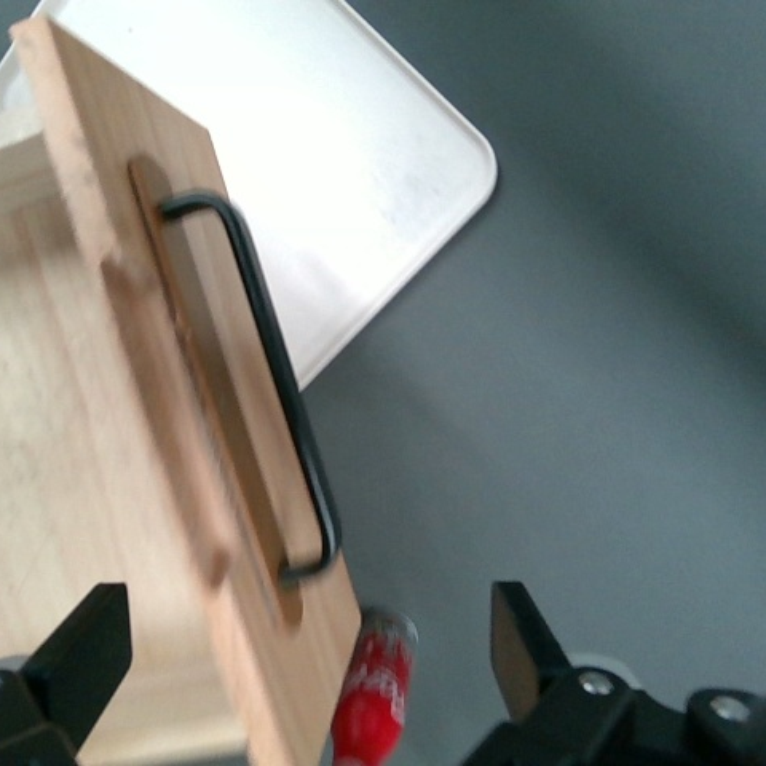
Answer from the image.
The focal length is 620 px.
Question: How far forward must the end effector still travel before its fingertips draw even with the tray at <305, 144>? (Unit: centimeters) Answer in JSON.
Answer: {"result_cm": 36.4}

